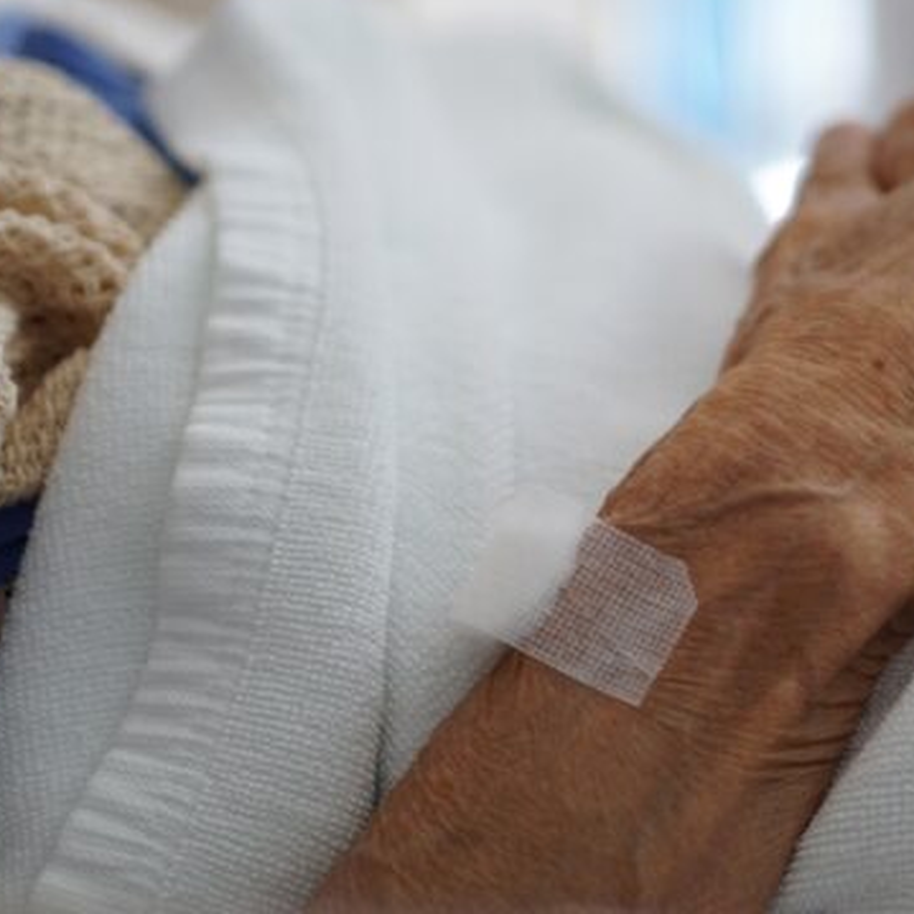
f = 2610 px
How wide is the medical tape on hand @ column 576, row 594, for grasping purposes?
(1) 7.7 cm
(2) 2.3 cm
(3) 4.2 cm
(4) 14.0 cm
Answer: (2)
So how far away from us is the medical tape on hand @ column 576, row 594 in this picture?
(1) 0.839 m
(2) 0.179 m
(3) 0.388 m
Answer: (3)
